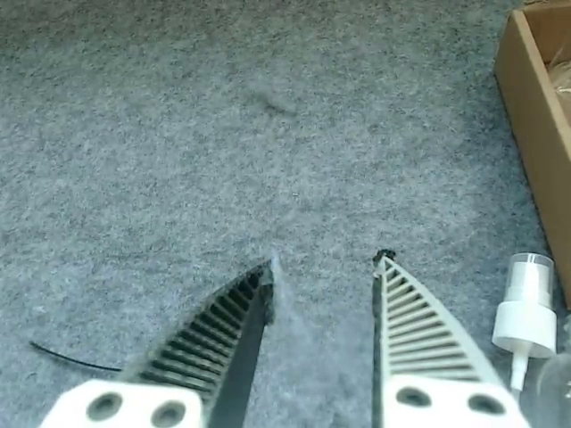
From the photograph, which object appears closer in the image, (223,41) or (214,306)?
(214,306)

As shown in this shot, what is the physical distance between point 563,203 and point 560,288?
0.134ft

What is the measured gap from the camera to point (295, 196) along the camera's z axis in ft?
0.74

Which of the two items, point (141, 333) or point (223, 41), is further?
point (223, 41)

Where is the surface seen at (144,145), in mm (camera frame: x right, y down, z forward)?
(-91, -43, 260)

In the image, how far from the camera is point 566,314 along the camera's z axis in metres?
0.18

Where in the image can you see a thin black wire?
(71, 360)

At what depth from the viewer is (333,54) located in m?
0.27

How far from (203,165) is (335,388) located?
0.14 meters

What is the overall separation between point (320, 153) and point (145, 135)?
116 millimetres

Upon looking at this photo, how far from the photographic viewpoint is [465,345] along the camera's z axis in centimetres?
9.0

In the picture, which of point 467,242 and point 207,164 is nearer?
point 467,242

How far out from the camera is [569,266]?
0.567ft

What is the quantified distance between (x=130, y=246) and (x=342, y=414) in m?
0.14

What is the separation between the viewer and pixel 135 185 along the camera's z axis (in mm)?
246

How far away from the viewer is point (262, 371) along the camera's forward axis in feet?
0.62

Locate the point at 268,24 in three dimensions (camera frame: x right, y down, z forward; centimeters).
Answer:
(-1.2, -13.7, 29.3)

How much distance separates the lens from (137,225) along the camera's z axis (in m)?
0.23
